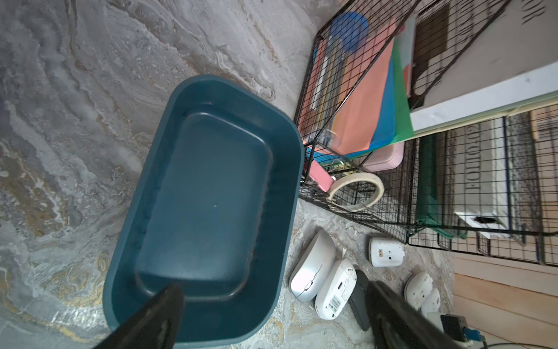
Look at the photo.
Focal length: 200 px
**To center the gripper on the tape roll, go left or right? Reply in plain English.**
Right, that's it.

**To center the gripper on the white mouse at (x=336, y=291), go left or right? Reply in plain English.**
Right, that's it.

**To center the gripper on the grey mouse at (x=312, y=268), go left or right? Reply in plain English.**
Right, that's it.

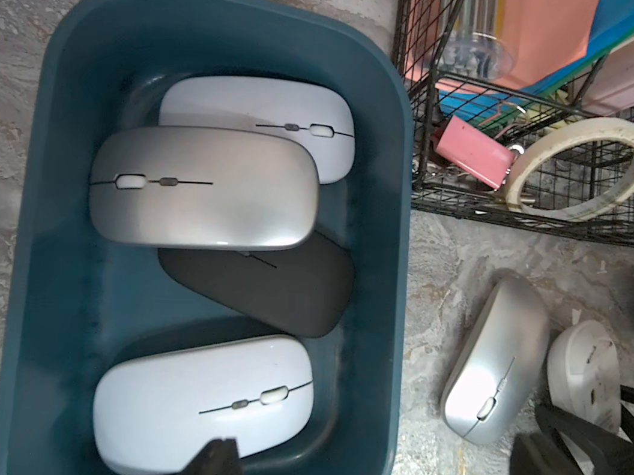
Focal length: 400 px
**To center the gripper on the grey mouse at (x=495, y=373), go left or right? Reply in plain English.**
Right, that's it.

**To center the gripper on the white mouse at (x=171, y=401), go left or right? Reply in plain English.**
Left, that's it.

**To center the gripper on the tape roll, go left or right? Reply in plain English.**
Right, that's it.

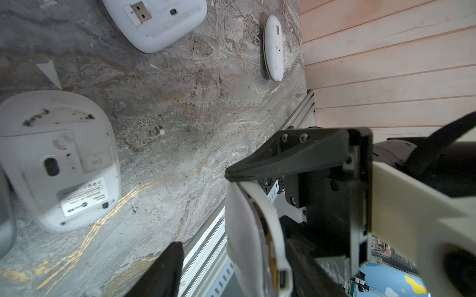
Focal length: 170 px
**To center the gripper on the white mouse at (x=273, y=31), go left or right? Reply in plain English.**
Right, that's it.

